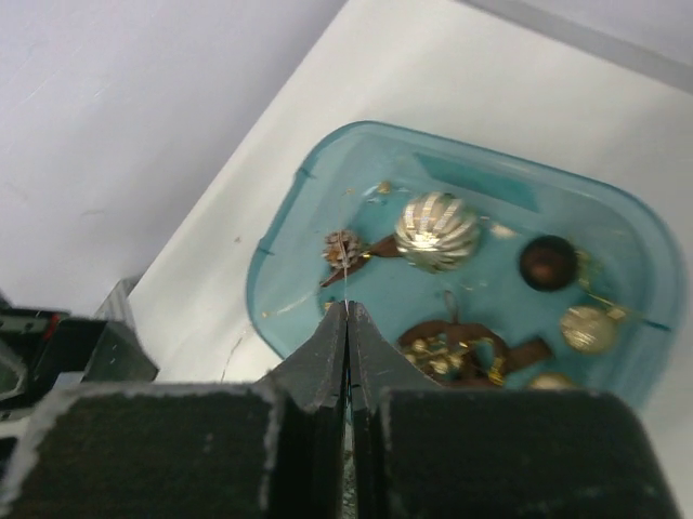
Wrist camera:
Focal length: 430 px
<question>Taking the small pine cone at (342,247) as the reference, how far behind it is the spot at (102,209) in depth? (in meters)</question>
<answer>0.241 metres</answer>
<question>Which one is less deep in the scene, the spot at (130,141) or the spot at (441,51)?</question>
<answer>the spot at (441,51)</answer>
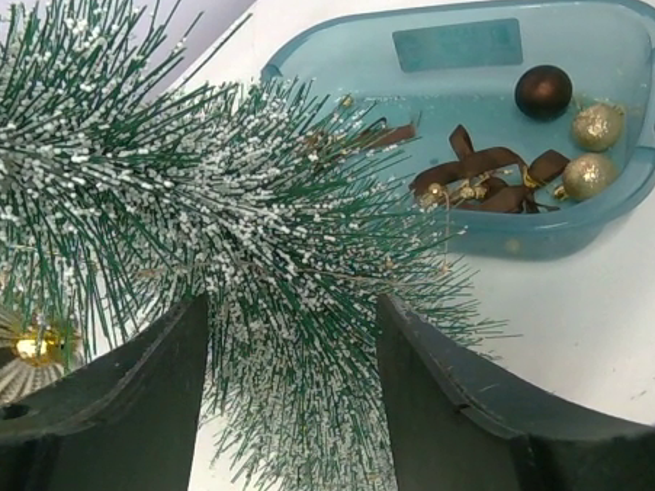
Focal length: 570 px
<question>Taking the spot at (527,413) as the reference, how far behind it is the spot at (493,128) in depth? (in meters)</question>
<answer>0.474 metres</answer>
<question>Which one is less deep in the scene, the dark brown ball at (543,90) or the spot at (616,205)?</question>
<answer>the spot at (616,205)</answer>
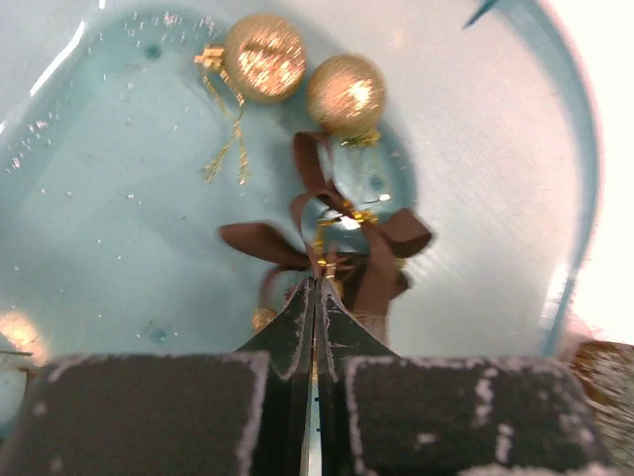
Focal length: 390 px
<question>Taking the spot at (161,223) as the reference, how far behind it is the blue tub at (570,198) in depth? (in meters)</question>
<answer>0.066 metres</answer>
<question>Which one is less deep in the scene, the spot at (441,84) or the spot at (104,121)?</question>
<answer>the spot at (104,121)</answer>
